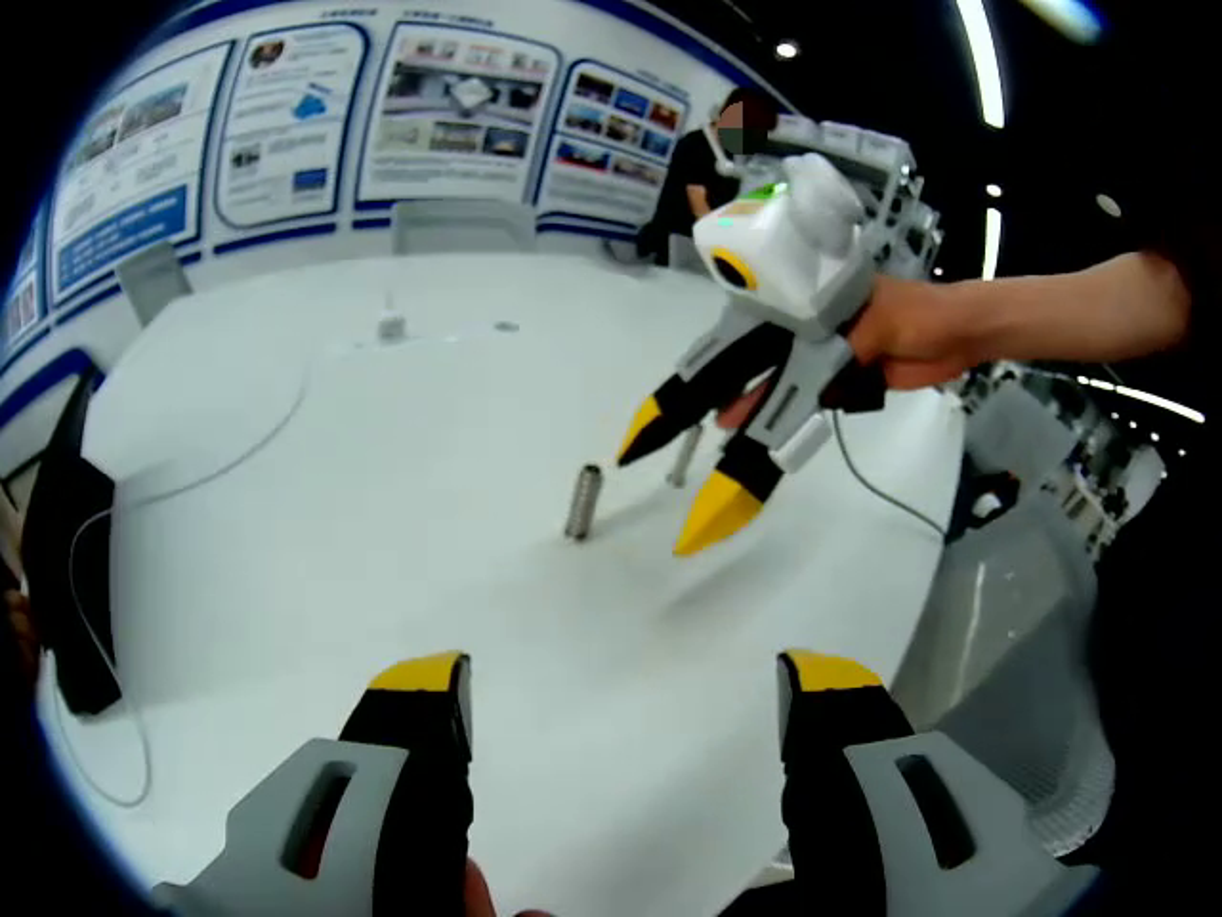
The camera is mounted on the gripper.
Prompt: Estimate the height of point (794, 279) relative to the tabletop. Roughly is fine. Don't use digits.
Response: One hundred ninety-four millimetres

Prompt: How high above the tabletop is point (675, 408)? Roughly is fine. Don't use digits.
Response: Ninety-five millimetres

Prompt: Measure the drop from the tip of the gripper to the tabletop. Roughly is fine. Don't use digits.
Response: Ninety millimetres

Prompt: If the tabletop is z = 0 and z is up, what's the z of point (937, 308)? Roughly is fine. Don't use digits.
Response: Two hundred eighteen millimetres

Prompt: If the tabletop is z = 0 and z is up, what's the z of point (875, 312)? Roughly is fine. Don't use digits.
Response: One hundred ninety-six millimetres

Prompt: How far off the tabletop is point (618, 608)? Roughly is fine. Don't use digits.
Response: Zero millimetres

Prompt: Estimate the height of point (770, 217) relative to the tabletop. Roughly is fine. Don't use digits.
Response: Two hundred seventeen millimetres

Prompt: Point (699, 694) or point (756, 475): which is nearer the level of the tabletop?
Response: Point (699, 694)

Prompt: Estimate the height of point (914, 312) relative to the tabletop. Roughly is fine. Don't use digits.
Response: Two hundred seven millimetres

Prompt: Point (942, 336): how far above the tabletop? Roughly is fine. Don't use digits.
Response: Two hundred five millimetres

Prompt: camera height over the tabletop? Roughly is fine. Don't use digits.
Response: Two hundred two millimetres

